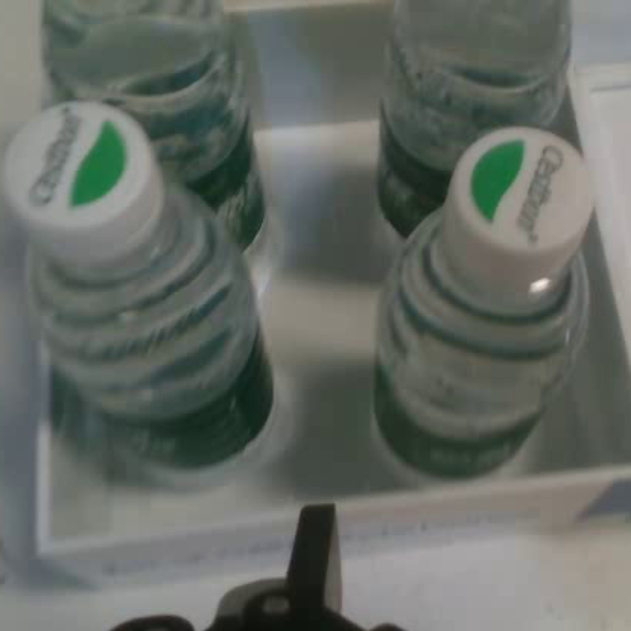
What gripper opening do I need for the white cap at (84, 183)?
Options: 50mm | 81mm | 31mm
31mm

